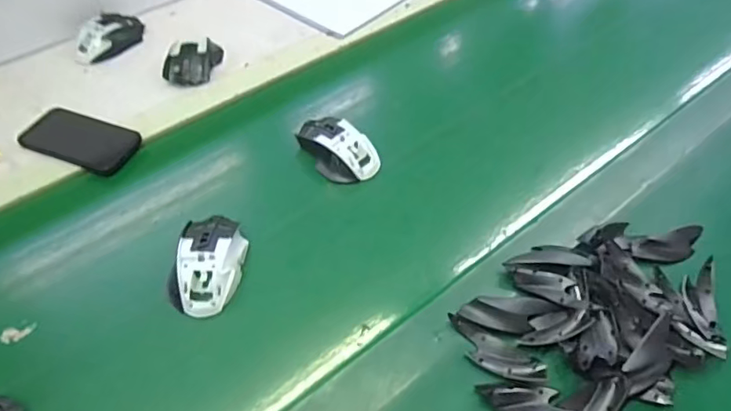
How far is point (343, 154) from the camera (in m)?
0.65
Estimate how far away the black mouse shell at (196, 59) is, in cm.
75.8
